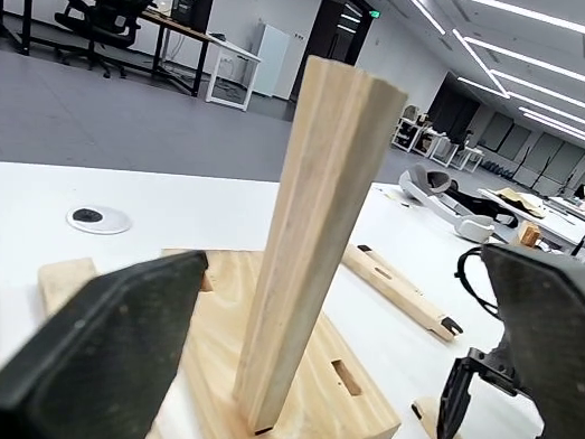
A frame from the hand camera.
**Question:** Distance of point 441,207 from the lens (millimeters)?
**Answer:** 845 mm

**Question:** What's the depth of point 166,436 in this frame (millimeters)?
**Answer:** 209 mm

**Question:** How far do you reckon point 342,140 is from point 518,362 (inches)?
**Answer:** 3.3 in

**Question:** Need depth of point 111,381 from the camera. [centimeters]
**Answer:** 6.1 cm

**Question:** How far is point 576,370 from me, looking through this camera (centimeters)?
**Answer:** 5.5 cm

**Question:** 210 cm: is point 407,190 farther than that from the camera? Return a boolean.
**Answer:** false

